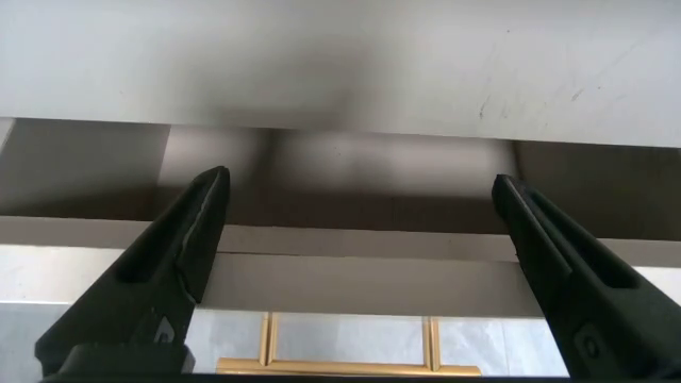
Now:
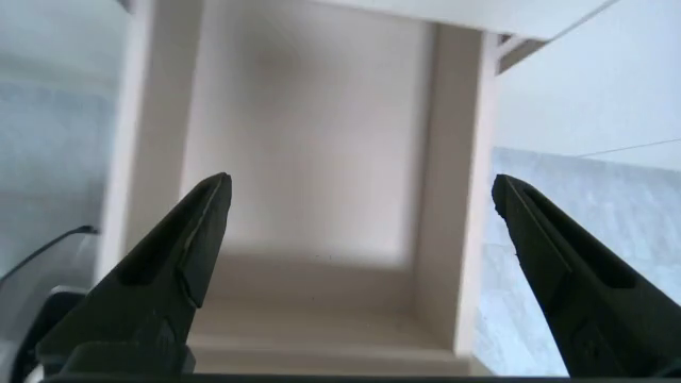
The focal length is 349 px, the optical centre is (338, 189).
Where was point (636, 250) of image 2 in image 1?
out of view
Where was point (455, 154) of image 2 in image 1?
out of view
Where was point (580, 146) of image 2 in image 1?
out of view
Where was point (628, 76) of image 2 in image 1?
out of view
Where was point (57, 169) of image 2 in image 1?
out of view
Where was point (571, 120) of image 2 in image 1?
out of view
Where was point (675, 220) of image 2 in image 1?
out of view
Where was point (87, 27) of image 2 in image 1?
out of view
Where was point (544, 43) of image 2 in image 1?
out of view
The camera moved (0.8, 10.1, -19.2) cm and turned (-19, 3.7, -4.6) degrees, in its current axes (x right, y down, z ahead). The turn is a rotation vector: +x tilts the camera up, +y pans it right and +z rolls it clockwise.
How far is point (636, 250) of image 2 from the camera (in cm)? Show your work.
Match in image 1: out of view, so can't triangulate
Depth by eye ≈ 92.5 cm
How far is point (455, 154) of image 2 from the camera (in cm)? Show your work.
Match in image 1: out of view, so can't triangulate
Depth by eye ≈ 38.5 cm
